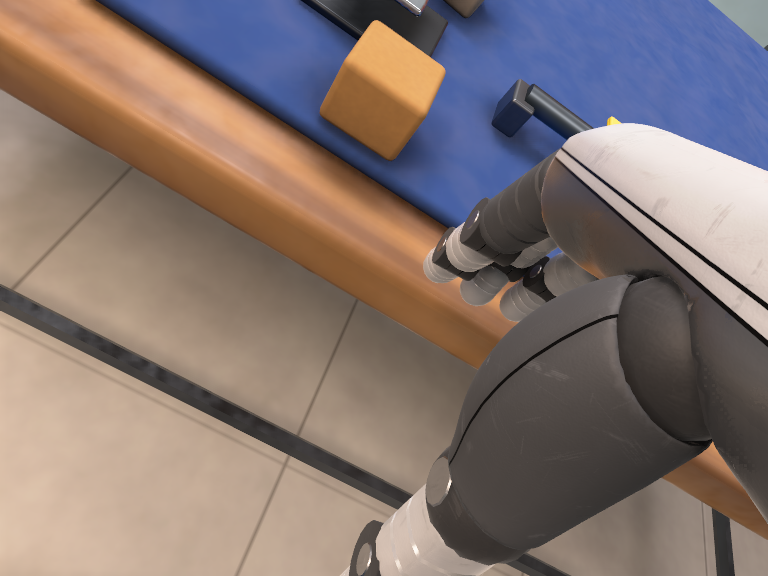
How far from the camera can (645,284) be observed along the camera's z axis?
0.101 metres

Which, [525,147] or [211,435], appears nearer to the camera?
[525,147]

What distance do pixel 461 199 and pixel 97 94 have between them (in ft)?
0.783

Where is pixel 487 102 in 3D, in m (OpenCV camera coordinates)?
(0.090, -0.161, 0.455)

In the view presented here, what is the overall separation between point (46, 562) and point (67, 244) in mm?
571

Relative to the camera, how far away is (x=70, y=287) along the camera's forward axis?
1010 millimetres

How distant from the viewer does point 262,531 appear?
973 mm

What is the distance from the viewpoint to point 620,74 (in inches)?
24.32

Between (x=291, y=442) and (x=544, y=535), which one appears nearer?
(x=544, y=535)

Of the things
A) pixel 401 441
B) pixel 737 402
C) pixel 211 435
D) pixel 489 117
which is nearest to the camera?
pixel 737 402

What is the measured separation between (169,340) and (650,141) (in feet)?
3.465

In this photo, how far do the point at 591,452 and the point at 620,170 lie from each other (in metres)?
0.066

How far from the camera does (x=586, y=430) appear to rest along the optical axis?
99mm

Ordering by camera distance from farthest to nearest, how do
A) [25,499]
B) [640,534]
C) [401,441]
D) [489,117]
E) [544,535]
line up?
[640,534] → [401,441] → [25,499] → [489,117] → [544,535]

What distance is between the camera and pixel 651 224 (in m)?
0.105

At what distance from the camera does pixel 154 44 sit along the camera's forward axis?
0.332 meters

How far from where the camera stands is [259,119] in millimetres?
344

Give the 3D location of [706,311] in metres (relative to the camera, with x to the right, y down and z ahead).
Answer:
(0.052, 0.004, 0.085)

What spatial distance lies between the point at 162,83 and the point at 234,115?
0.147 feet

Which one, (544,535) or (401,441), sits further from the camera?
(401,441)

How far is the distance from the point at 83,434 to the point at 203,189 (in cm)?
77.8

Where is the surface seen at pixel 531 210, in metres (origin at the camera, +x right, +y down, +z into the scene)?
(0.051, -0.027, 0.183)

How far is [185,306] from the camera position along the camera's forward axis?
1.098m
